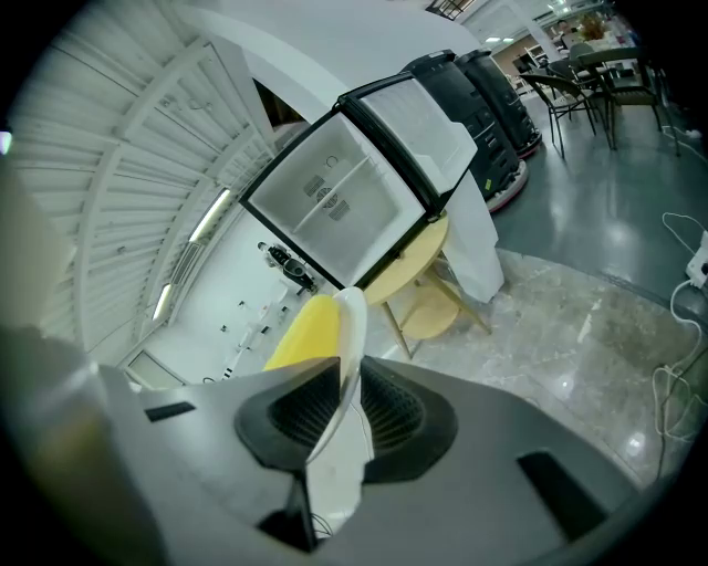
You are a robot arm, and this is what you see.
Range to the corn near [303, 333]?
The distance between the camera and the corn near [303, 333] comes out to 13.2 cm.
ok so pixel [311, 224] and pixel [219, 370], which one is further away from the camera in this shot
Of the pair pixel [311, 224] and pixel [219, 370], the one farther out is pixel [219, 370].
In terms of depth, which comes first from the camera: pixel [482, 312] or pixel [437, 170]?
Of pixel [482, 312] and pixel [437, 170], nearest the camera position is pixel [437, 170].
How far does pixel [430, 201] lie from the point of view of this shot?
The distance from the camera to pixel [430, 201] is 48.3 cm.
